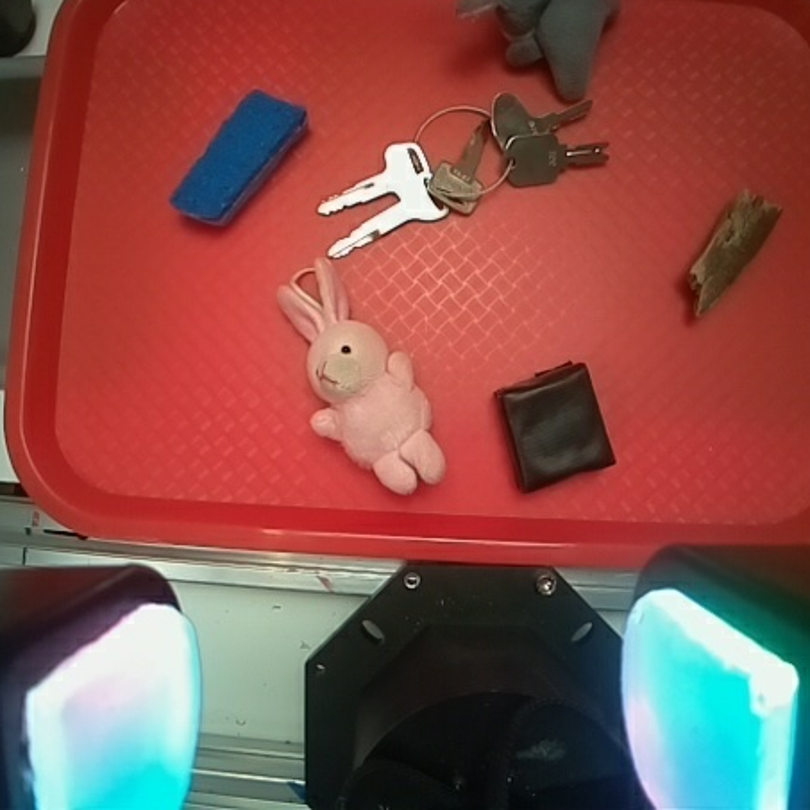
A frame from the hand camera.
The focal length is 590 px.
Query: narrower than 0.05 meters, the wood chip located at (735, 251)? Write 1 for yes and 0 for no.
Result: 1
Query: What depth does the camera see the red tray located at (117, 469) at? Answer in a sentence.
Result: From where the picture was taken, the red tray located at (117, 469) is about 0.291 meters away.
